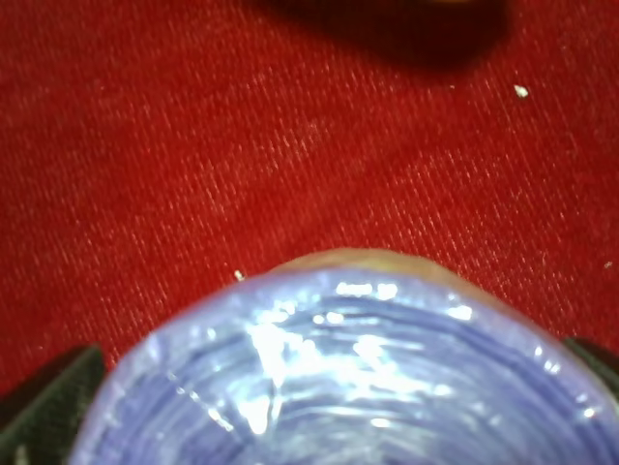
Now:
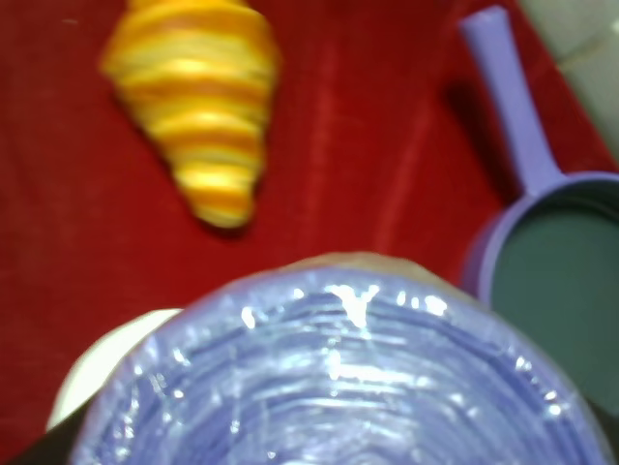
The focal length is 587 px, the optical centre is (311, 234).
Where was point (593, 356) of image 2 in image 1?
out of view
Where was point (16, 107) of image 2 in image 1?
out of view
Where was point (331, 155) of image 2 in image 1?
out of view
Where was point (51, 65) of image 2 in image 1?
out of view
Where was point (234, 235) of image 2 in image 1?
out of view
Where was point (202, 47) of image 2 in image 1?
out of view
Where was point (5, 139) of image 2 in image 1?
out of view
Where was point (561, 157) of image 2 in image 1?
out of view
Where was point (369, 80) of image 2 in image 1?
out of view
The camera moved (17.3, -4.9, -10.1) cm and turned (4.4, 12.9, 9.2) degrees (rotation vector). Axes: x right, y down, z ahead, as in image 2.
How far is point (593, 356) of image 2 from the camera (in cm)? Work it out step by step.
In image 1: out of view, so can't triangulate
Depth by eye ≈ 35.1 cm
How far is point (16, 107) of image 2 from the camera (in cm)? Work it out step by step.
In image 1: out of view, so can't triangulate
Depth by eye ≈ 30.5 cm
